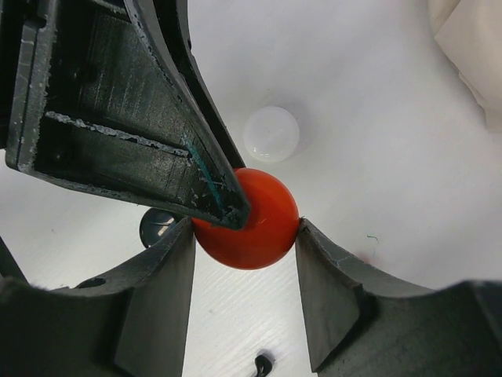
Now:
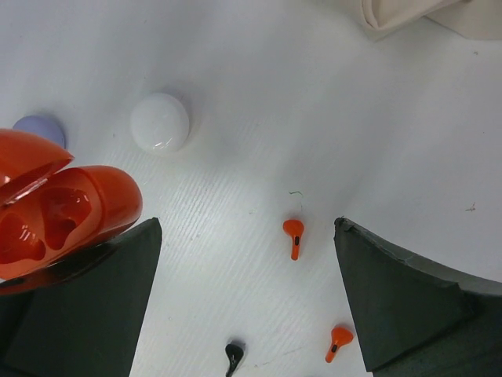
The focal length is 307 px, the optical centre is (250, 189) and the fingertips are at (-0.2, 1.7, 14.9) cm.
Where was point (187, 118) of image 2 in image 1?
[298, 137]
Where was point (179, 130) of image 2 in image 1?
[289, 146]
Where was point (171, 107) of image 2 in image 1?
[288, 124]
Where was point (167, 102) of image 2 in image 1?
[286, 118]
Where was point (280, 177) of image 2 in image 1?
[361, 217]
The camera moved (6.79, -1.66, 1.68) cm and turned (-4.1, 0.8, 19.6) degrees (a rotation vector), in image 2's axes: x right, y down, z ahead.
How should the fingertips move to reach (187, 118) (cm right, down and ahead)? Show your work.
In image 1: (298, 137)
Lens distortion: small
With the camera's turn undone = (298, 137) rotated by (4.1, -0.8, -19.6) degrees = (270, 102)
Shift in x = 270 - 187 = 83 px
Pixels from centre = 270 - 250 = 20 px
Depth = (focal length · move right - pixels from centre · move ahead) / shift = (307 · 6.79 - 20 · 1.68) / 83 = (2084.53 - 33.6) / 83 = 2050.93 / 83 = 24.7 cm
Right of the camera = (x - centre x) · depth / focal length = (187 - 250) · 24.7 / 307 = -5.1 cm
Down from the camera = (y - centre y) · depth / focal length = (118 - 189) · 24.7 / 307 = -5.7 cm
From the fingertips = (right, down, depth) - fingertips = (-5.1, -5.7, 24.7) - (-0.2, 1.7, 14.9) = (-4.9, -7.4, 9.8) cm
Is that point where the fingertips would close? no
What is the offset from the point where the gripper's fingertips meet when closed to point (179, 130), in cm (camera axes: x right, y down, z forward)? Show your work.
In image 1: (289, 146)
Lens distortion: small
With the camera's turn undone = (289, 146) rotated by (4.1, -0.8, -19.6) degrees = (265, 114)
Shift in x = 265 - 179 = 86 px
Pixels from centre = 265 - 250 = 15 px
Depth = (focal length · move right - pixels from centre · move ahead) / shift = (307 · 6.79 - 15 · 1.68) / 86 = (2084.53 - 25.2) / 86 = 2059.33 / 86 = 23.9 cm
Right of the camera = (x - centre x) · depth / focal length = (179 - 250) · 23.9 / 307 = -5.5 cm
Down from the camera = (y - centre y) · depth / focal length = (130 - 189) · 23.9 / 307 = -4.6 cm
From the fingertips = (right, down, depth) - fingertips = (-5.5, -4.6, 23.9) - (-0.2, 1.7, 14.9) = (-5.3, -6.3, 9.0) cm
Is that point where the fingertips would close? no
